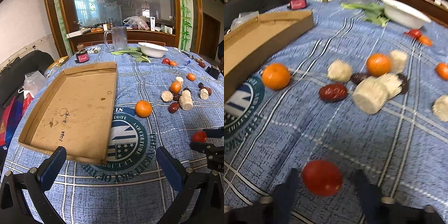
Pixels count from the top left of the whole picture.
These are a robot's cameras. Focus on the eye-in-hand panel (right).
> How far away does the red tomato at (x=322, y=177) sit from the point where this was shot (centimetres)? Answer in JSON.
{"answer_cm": 10.3}
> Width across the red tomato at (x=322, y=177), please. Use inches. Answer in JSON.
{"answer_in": 1.2}
